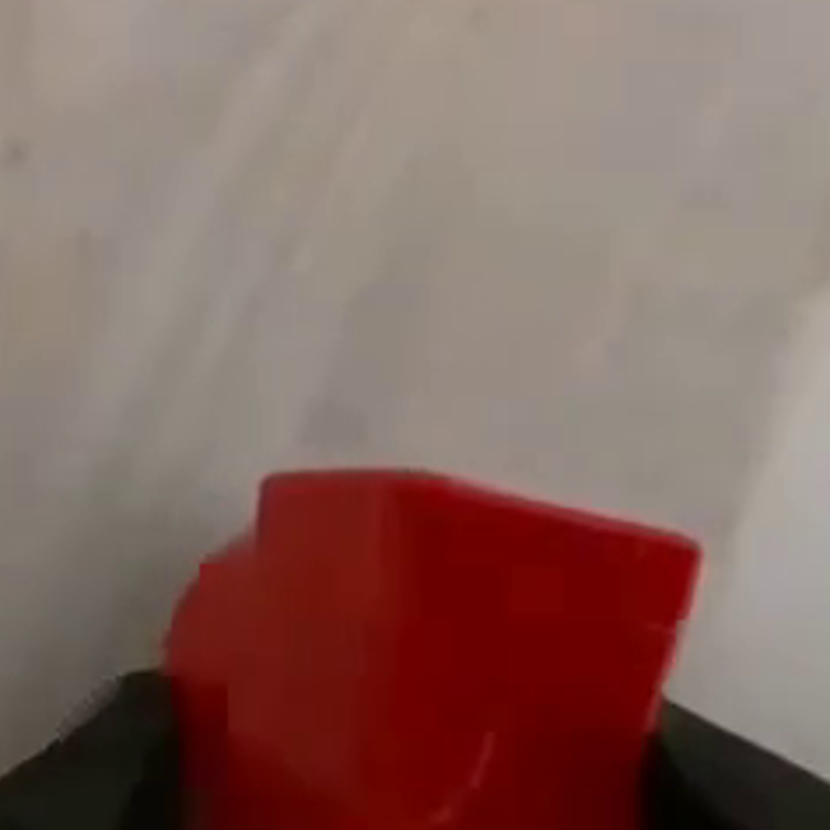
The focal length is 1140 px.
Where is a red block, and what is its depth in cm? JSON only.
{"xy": [418, 646], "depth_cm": 7.9}
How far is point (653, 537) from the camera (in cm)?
8.4
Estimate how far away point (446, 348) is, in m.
0.124
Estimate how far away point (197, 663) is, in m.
0.097
